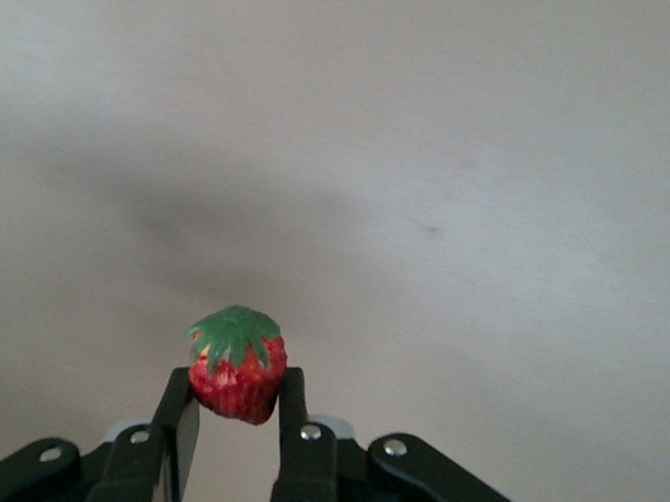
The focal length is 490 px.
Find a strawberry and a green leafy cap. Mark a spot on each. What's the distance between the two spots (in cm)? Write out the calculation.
Strawberry: pixel (236, 370), depth: about 13.7 cm
Green leafy cap: pixel (236, 327), depth: about 14.7 cm
Gap across the image: about 1.0 cm
Depth gap = 14.7 - 13.7 = 1.0 cm
Total distance = sqrt(gap across the image^2 + depth gap^2) = sqrt(1.0^2 + 1.0^2) = 1.4 cm
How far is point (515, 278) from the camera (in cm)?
29.8
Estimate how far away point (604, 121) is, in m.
0.289
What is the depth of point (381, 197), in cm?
30.7
